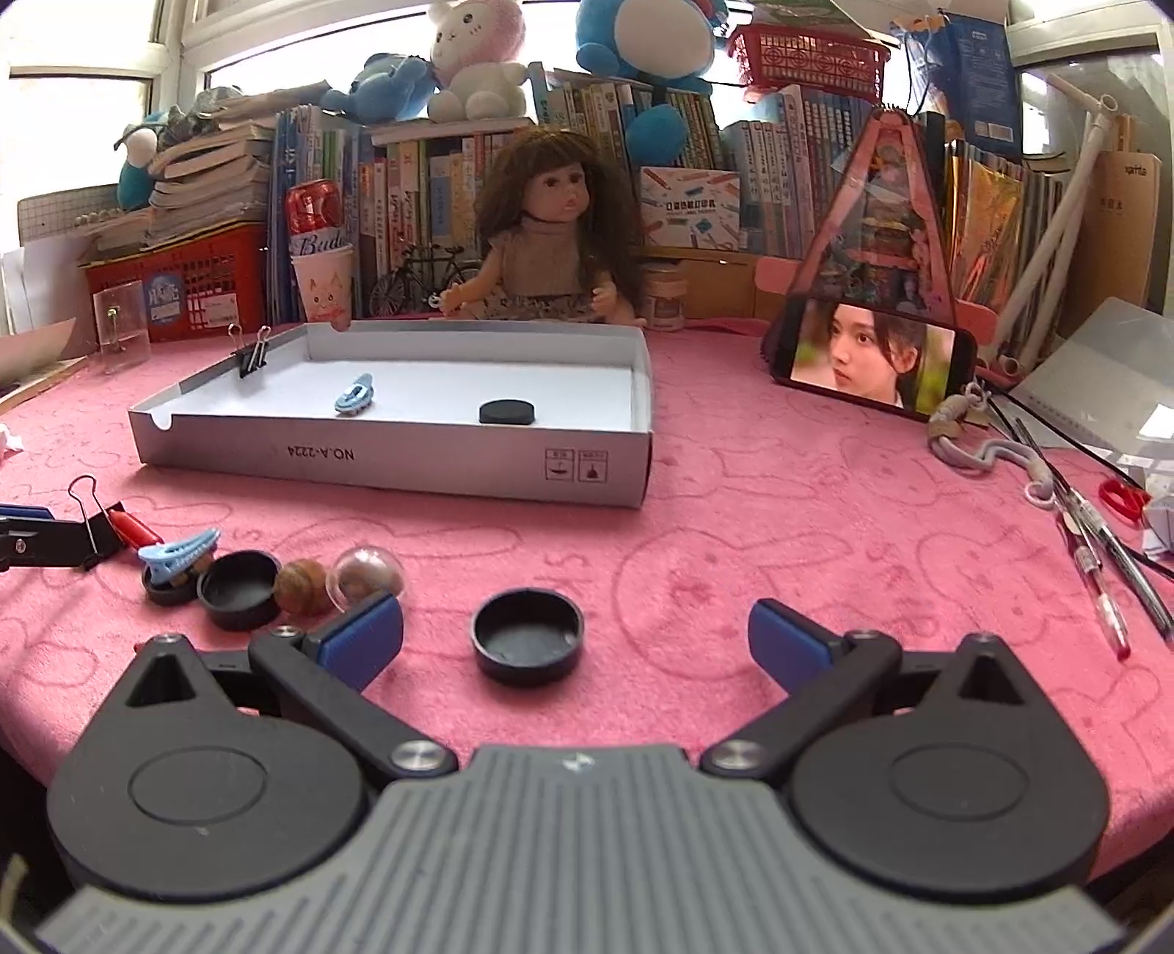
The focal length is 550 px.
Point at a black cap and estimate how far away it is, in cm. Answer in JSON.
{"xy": [527, 646], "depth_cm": 15.9}
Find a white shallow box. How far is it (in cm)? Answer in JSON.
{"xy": [388, 462], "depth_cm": 24.0}
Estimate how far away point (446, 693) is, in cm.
14.6
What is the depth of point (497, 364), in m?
0.435
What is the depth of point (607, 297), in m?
0.499
